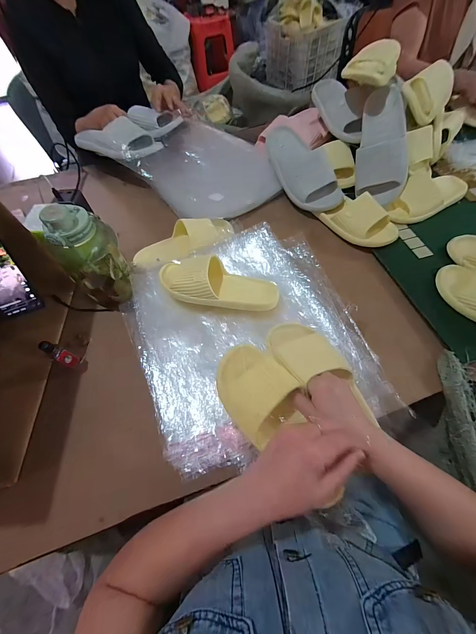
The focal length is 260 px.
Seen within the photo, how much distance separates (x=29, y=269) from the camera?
51.6cm

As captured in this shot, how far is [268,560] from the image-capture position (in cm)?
27.1

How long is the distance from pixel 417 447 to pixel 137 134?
1.02 m

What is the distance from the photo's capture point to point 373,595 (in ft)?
0.72

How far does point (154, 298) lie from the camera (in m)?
0.54

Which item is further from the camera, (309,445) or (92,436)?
(92,436)

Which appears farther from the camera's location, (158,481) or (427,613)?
(158,481)

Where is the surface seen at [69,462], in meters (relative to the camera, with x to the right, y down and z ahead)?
(-0.285, 0.247, 0.444)

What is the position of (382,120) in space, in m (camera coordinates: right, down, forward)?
(0.353, -0.483, 0.645)

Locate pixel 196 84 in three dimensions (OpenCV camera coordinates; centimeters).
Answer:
(-32.1, -179.0, 201.8)

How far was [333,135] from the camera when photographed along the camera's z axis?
0.73 meters

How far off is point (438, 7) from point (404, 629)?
56.83 inches

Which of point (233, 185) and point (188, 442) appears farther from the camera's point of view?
point (233, 185)

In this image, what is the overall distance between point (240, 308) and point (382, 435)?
304mm

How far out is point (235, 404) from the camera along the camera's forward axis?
375mm

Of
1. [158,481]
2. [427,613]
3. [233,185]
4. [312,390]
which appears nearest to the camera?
[427,613]

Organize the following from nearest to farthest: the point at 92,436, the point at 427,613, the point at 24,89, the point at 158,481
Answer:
the point at 427,613, the point at 92,436, the point at 158,481, the point at 24,89

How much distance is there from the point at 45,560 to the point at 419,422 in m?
1.14

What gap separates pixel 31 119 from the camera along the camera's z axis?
108.0cm

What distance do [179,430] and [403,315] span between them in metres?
0.49

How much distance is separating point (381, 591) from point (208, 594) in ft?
0.50

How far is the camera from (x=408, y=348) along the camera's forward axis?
0.52 metres

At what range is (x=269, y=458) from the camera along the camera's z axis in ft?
0.93
